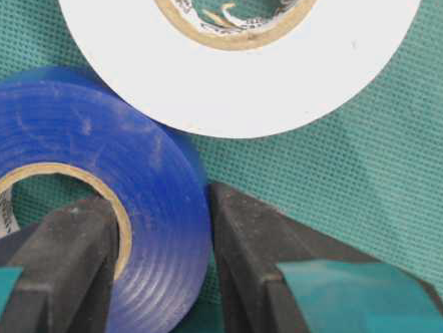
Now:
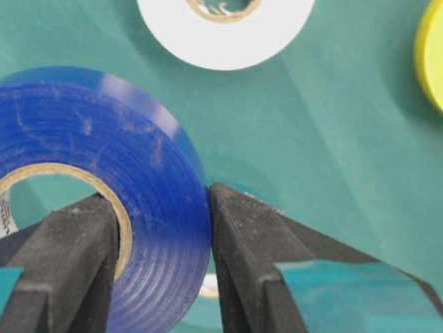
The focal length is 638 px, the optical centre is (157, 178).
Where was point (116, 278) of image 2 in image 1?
moved
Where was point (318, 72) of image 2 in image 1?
[402, 135]
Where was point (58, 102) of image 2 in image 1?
moved
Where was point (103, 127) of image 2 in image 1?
moved
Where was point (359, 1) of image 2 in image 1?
out of view
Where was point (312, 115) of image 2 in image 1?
[384, 210]
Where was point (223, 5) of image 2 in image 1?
[228, 7]
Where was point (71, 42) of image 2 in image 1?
out of view
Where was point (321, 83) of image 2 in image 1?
[406, 155]
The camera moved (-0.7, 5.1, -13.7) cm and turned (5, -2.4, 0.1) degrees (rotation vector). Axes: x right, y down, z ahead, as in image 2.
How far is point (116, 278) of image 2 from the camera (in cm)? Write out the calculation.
Match in image 1: it moved, so can't triangulate
Depth ≈ 14.5 cm
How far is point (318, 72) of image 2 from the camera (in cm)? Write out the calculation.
Match in image 1: (402, 135)
Lens distortion: small
Corrected for the turn = (402, 135) rotated by (-5, 2.4, -0.1) degrees = (433, 190)
Parallax in y = 190 - 72 = 118 px
Pixels from centre = 190 - 178 = 12 px
Depth = (focal length · move down - pixels from centre · move ahead) / parallax = (638 · 5.1 - 12 · (-13.7)) / 118 = (3253.8 - (-164.4)) / 118 = 3418.2 / 118 = 29.0 cm
